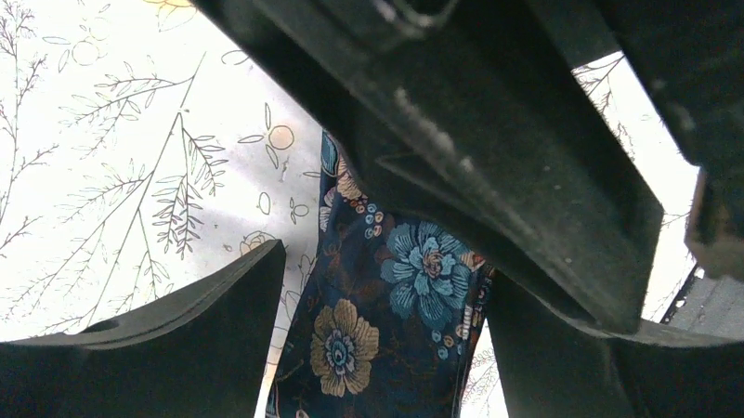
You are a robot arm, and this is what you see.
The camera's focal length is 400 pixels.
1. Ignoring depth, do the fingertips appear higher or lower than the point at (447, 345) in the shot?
higher
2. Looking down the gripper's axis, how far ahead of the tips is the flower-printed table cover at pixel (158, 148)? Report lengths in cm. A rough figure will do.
3 cm
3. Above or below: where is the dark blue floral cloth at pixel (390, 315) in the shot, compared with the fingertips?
below
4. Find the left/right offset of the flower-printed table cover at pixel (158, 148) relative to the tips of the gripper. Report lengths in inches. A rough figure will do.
3 in left
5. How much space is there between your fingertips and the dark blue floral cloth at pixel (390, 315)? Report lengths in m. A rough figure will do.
0.05 m
